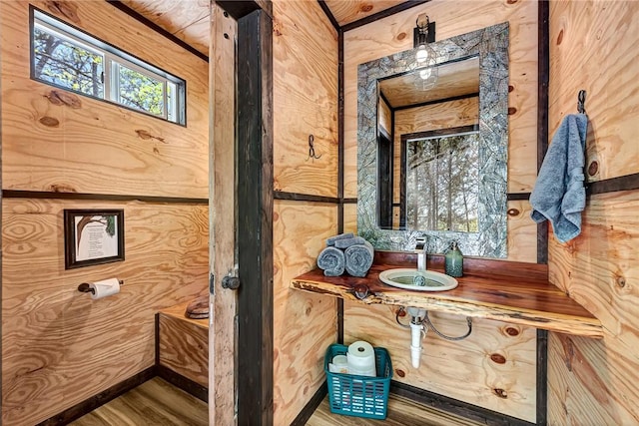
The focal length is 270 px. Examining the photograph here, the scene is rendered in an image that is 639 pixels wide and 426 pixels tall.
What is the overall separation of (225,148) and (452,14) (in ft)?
4.87

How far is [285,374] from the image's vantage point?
1.31 m

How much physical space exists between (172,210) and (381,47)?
188cm

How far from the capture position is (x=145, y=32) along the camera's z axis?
1918mm

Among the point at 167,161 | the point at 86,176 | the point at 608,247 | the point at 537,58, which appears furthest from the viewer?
the point at 167,161

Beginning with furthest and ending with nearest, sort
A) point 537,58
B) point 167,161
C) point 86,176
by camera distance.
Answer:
1. point 167,161
2. point 86,176
3. point 537,58

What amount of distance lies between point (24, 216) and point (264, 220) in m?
1.30

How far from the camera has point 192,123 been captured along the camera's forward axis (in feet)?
7.35

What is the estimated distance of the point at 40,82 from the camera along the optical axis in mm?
1435

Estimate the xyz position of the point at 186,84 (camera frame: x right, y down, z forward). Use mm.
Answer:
(-1087, -1050, 2188)

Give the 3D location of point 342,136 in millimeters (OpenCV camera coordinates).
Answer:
(158, -519, 1812)

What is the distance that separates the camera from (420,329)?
53.8 inches

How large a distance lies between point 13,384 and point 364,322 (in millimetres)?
1890

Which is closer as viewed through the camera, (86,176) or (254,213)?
(254,213)

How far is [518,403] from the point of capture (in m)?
1.42

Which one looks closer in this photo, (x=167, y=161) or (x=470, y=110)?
(x=470, y=110)

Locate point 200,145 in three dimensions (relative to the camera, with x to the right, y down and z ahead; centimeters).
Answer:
(-102, -58, 229)

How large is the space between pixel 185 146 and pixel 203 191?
1.28 ft

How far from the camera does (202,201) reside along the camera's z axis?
232cm

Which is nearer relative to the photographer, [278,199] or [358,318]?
[278,199]

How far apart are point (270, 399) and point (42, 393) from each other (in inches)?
51.2

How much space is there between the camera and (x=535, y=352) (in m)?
1.37

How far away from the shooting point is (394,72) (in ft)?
5.42
